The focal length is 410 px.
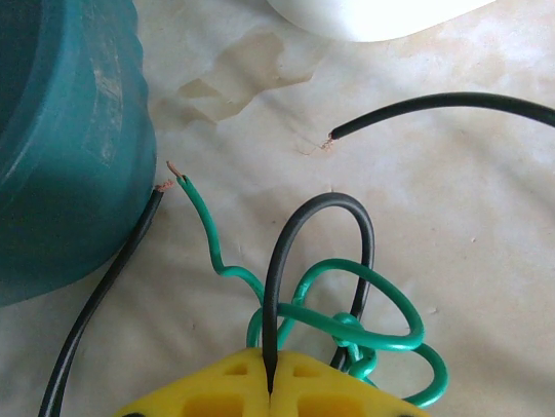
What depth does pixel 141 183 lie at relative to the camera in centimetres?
11.7

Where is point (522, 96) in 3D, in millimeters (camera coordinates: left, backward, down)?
(-73, -122, -33)

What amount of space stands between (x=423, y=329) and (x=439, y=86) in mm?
76

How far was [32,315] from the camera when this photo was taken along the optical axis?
128mm

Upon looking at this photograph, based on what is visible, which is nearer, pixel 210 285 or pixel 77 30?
pixel 77 30

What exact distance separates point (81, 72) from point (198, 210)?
5.9cm

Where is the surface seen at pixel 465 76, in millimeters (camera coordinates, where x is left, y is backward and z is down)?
(-58, -126, -40)

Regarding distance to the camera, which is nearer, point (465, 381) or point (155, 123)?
point (465, 381)

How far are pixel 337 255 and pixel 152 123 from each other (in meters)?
0.071

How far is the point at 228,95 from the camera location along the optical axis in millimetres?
139

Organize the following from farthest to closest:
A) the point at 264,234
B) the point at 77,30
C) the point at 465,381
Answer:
the point at 264,234 → the point at 465,381 → the point at 77,30

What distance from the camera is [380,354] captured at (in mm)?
107

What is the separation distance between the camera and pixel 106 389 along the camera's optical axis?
0.117 m

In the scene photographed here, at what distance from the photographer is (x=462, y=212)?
115mm

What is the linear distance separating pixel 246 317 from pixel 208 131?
6.2 cm

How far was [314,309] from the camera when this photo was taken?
4.47 inches

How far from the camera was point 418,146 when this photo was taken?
0.402 ft

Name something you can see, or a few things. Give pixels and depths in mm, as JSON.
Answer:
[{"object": "teal bin", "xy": [29, 130], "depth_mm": 65}]
